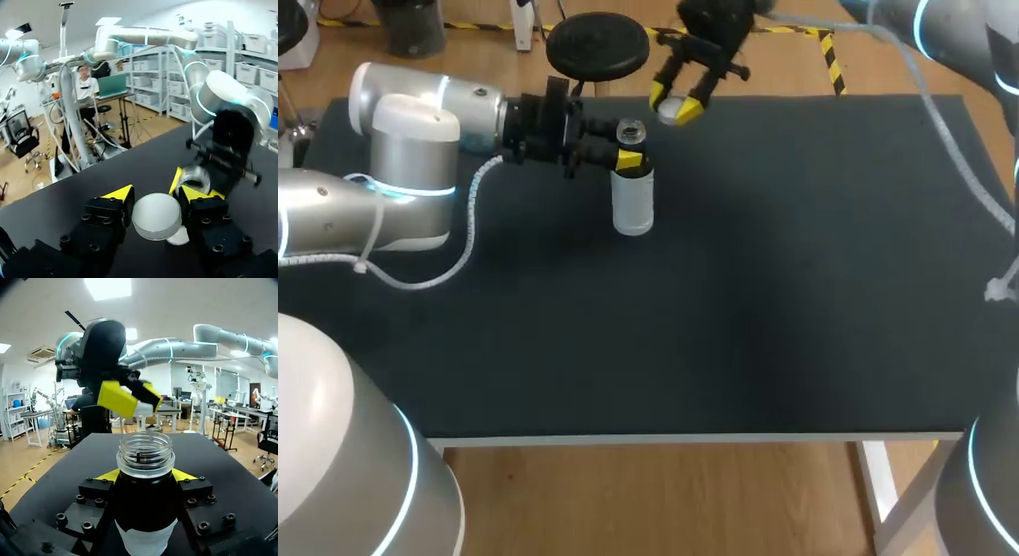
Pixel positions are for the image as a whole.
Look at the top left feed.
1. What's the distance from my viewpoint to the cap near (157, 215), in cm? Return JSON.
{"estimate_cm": 9}
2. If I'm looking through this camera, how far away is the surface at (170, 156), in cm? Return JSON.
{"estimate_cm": 47}
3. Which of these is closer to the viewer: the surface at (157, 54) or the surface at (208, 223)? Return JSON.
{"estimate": "surface at (208, 223)"}
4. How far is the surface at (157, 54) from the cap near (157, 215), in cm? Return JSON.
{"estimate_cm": 299}
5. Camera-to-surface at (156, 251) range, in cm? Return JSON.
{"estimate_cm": 20}
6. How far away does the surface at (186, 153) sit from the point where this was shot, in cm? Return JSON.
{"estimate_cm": 47}
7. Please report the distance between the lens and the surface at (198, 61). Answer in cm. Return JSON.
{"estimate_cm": 41}
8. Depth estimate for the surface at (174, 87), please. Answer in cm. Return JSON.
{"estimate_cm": 213}
